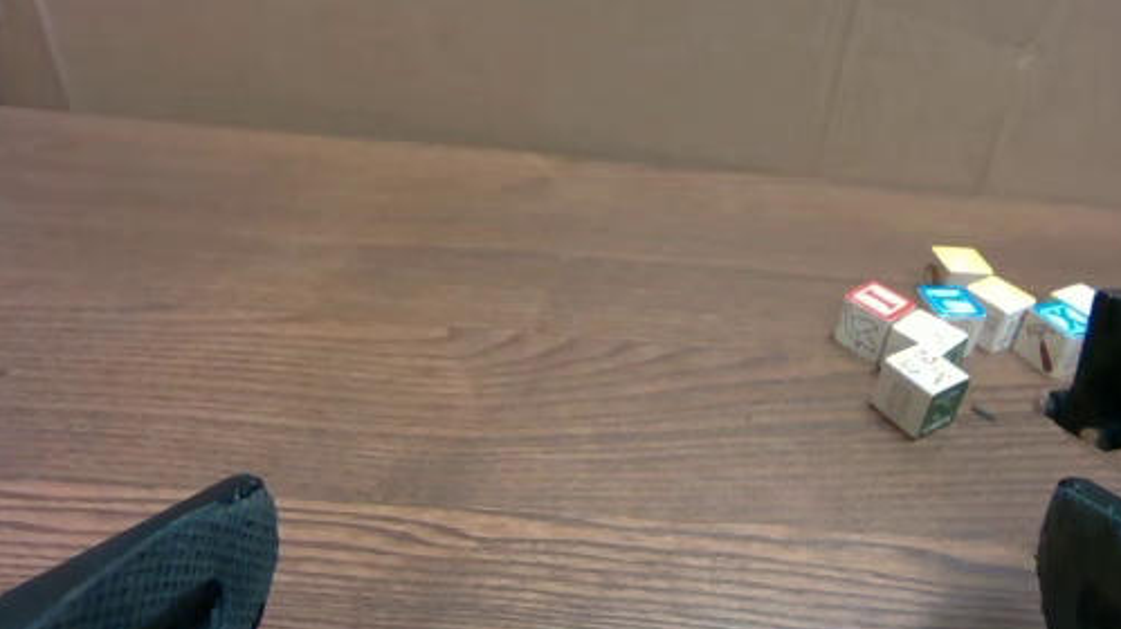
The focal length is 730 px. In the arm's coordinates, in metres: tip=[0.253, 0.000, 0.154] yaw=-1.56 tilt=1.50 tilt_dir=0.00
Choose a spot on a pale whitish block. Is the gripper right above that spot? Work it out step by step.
Pale whitish block: pixel (922, 385)
Where the gripper would land: below the image
Gap right in the image ~ 0.148 m
Gap up in the image ~ 0.206 m
Image right, in the arm's axes = (cos(yaw), sin(yaw)) = (cos(-1.56), sin(-1.56)) = (0.011, -1.000)
Image up, in the arm's axes = (-sin(yaw), cos(yaw)) = (1.000, 0.011)
Move = gap right * image right + gap up * image up = 0.148 * (0.011, -1.000) + 0.206 * (1.000, 0.011) = (0.208, -0.146) m
Goal = tip + move = (0.253, 0.000) + (0.208, -0.146) = (0.461, -0.146) m
Distance to move = sqrt(0.208**2 + (-0.146)**2) = 0.254 m
Lined up (within 0.02 m)? 0.254 >= 0.02, so no
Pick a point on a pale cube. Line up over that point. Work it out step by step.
Pale cube: pixel (877, 304)
Where the gripper would land: below the image
Gap right in the image ~ 0.145 m
Gap up in the image ~ 0.273 m
Image right, in the arm's axes = (cos(yaw), sin(yaw)) = (cos(-1.56), sin(-1.56)) = (0.011, -1.000)
Image up, in the arm's axes = (-sin(yaw), cos(yaw)) = (1.000, 0.011)
Move = gap right * image right + gap up * image up = 0.145 * (0.011, -1.000) + 0.273 * (1.000, 0.011) = (0.275, -0.142) m
Goal = tip + move = (0.253, 0.000) + (0.275, -0.142) = (0.528, -0.142) m
Distance to move = sqrt(0.275**2 + (-0.142)**2) = 0.309 m
Lined up before the move (within 0.02 m)? 0.309 >= 0.02, so no
